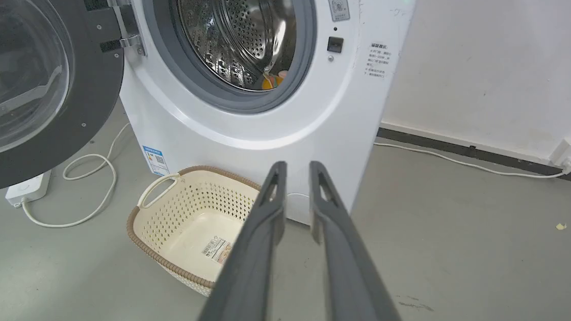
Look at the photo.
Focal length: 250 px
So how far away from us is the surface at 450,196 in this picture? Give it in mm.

795 mm

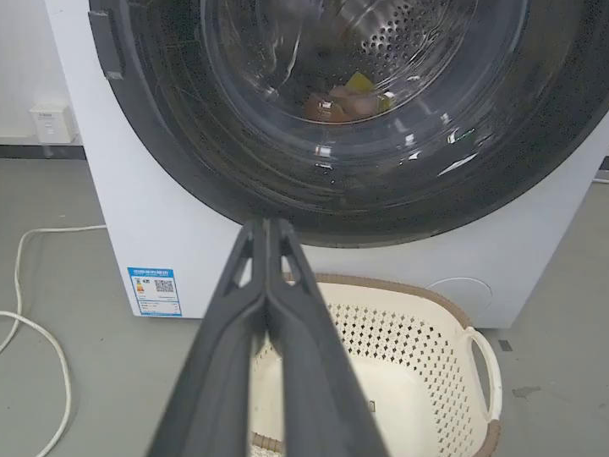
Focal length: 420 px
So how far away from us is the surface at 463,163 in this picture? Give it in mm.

450 mm

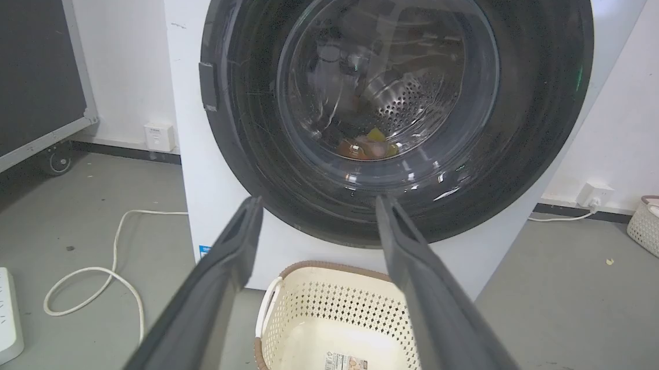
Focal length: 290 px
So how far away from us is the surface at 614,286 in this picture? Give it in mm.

841 mm

